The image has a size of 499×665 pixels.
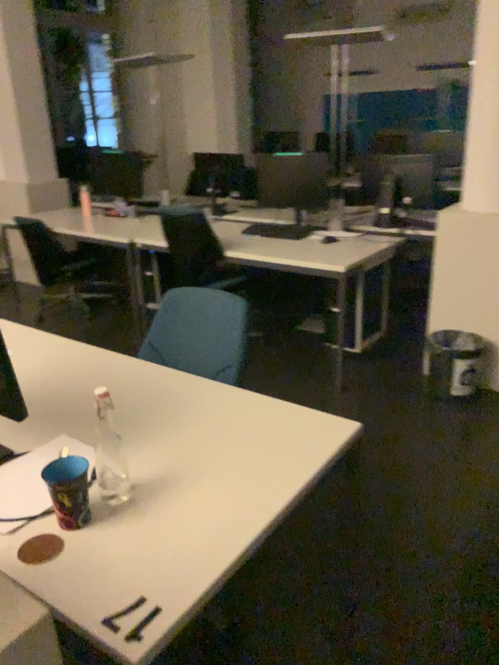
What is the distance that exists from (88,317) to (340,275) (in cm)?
227

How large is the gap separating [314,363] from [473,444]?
3.72 feet

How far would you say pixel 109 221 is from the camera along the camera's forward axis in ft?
14.7

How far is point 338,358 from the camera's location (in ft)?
11.0

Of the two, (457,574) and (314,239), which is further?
(314,239)

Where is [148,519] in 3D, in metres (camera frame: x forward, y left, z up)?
(1.10, 0.20, -0.39)

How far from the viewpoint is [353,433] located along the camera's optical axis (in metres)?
1.42

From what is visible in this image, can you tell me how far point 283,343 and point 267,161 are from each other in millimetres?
1248

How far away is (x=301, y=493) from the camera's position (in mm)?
1210

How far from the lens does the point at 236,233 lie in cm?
374

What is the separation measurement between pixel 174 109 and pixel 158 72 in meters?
0.29

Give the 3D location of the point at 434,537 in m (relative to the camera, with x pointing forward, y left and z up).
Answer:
(2.03, -0.68, -0.78)

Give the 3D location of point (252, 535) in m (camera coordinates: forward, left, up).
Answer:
(1.05, -0.01, -0.40)

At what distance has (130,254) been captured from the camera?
3908 mm

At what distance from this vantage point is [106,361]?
6.00 ft

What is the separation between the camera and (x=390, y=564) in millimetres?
1919

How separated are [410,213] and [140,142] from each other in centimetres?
228

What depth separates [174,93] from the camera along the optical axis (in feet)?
14.5

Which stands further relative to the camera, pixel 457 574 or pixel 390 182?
pixel 390 182

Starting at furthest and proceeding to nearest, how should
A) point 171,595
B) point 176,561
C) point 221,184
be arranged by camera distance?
1. point 221,184
2. point 176,561
3. point 171,595

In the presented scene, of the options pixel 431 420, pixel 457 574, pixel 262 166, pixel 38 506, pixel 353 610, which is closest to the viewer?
pixel 38 506

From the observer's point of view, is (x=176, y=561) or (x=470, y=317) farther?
(x=470, y=317)

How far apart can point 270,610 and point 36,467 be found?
0.94 metres
